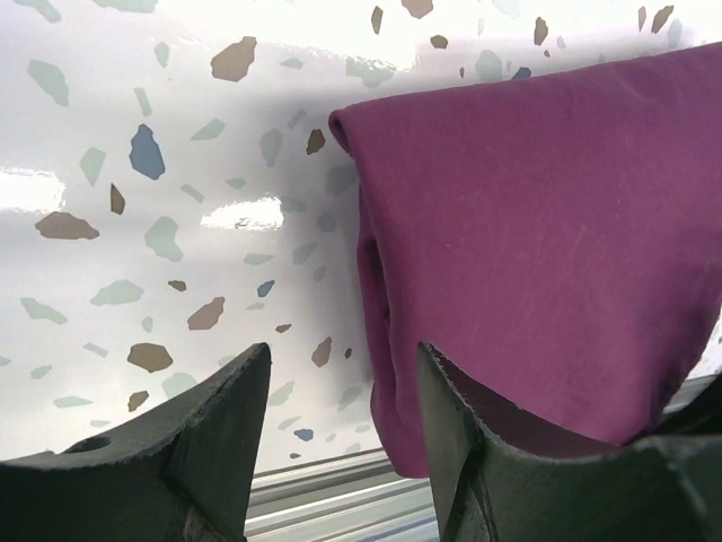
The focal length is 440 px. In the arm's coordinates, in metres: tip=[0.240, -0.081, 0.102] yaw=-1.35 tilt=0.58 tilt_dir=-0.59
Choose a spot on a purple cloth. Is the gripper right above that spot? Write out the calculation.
Purple cloth: pixel (539, 242)
Spot straight below the gripper: (271, 250)
Error right in the picture ≈ 0.103 m
Error up in the picture ≈ 0.016 m
Picture right, in the arm's axes = (cos(yaw), sin(yaw)) = (cos(-1.35), sin(-1.35)) = (0.219, -0.976)
Picture up, in the arm's axes = (-sin(yaw), cos(yaw)) = (0.976, 0.219)
Move = error right · picture right + error up · picture up = 0.103 · (0.219, -0.976) + 0.016 · (0.976, 0.219) = (0.038, -0.097) m
New position = tip + move = (0.240, -0.081) + (0.038, -0.097) = (0.278, -0.178) m
Length of the move = √(0.038² + (-0.097)²) = 0.104 m
Lined up (within 0.02 m)? 0.104 ≥ 0.02, so no
